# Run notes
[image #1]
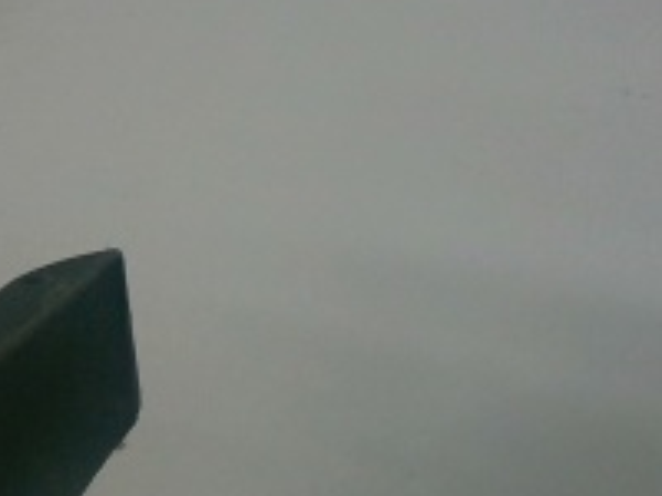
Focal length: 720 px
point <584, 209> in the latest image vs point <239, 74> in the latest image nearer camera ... point <584, 209> in the latest image
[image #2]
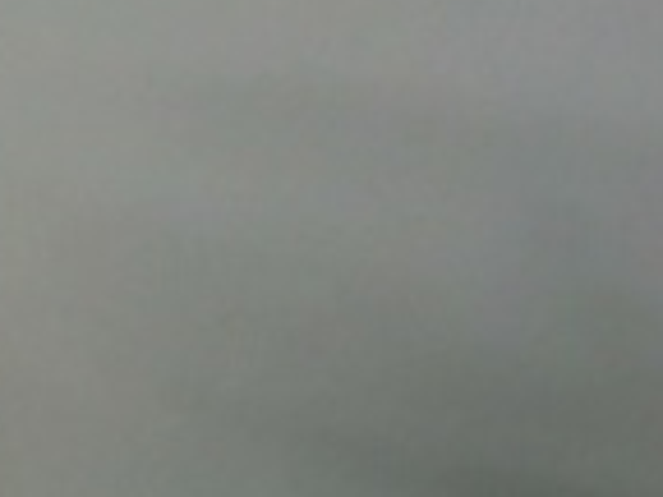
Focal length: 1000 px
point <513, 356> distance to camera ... 14.7 centimetres
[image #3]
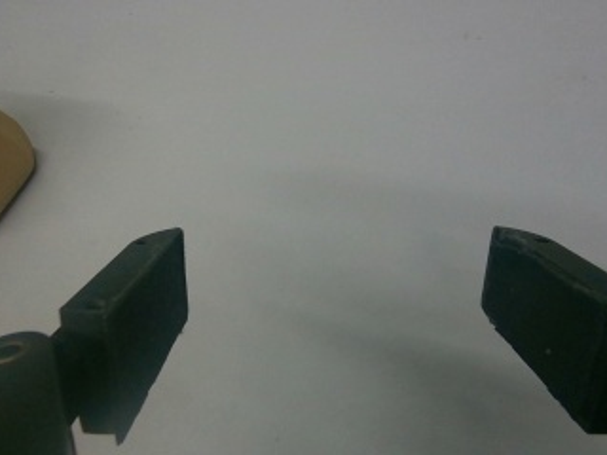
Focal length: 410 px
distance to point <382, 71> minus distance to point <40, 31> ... -9.7 centimetres
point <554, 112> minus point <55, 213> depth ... -3.8 centimetres
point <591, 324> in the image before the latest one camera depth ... 14.7 centimetres
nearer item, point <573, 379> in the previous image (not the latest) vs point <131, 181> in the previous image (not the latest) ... point <573, 379> in the previous image (not the latest)
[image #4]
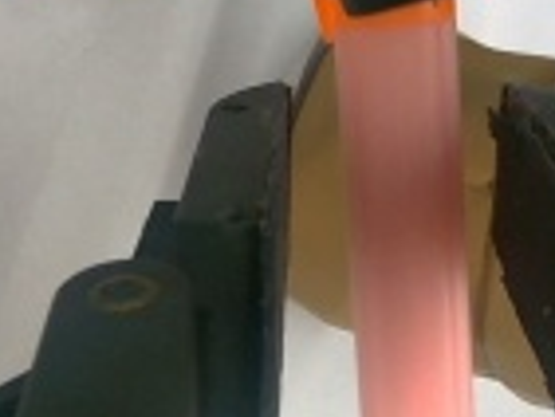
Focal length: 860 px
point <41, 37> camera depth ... 14.3 centimetres
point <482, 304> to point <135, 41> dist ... 8.4 centimetres
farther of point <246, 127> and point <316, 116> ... point <316, 116>
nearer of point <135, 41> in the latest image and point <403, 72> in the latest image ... point <403, 72> in the latest image
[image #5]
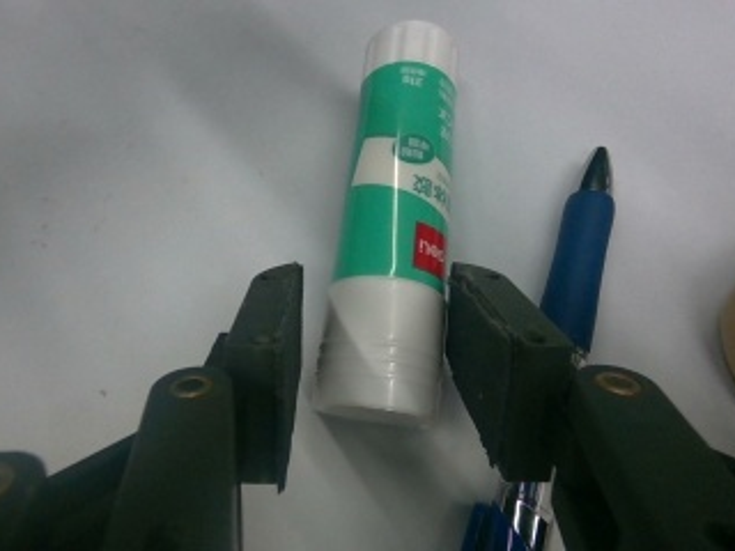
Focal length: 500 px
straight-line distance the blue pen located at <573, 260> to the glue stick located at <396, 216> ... 4.2 centimetres
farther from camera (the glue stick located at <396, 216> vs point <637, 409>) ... the glue stick located at <396, 216>
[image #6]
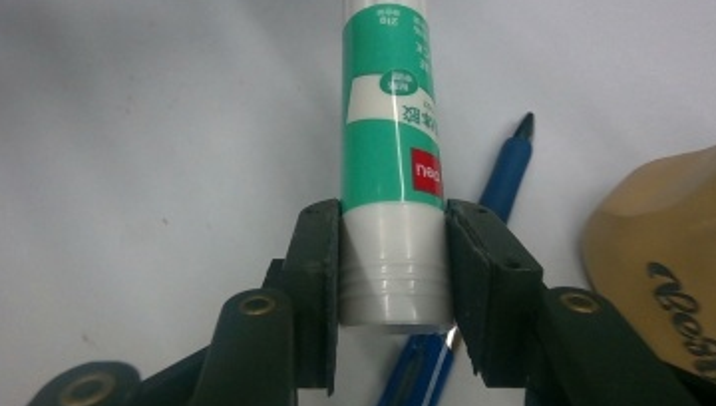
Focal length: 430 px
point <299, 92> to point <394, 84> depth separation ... 8.0 centimetres
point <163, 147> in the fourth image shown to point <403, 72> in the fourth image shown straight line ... 9.3 centimetres
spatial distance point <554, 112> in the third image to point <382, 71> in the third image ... 7.2 centimetres
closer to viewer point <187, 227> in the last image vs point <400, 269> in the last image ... point <400, 269> in the last image
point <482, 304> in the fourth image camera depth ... 16.9 centimetres
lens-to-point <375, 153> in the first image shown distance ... 23.2 centimetres
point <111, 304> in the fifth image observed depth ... 12.6 centimetres
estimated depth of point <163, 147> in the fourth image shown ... 17.2 centimetres
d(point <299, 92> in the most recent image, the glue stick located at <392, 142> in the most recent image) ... 9.5 centimetres
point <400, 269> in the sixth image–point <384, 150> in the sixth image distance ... 2.3 centimetres
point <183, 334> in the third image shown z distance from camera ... 15.0 centimetres
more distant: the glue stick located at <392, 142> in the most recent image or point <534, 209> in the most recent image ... point <534, 209> in the most recent image
